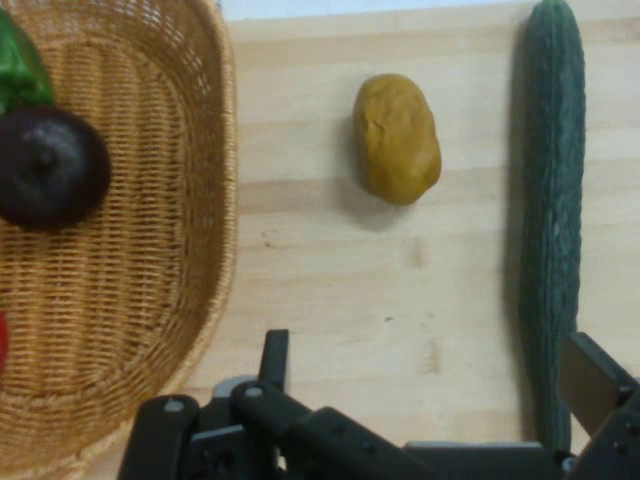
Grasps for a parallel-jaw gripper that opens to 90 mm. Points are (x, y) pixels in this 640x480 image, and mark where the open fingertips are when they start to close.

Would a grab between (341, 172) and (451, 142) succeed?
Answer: Yes

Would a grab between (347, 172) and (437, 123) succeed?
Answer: Yes

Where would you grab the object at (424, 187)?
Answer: [[340, 152], [444, 140]]

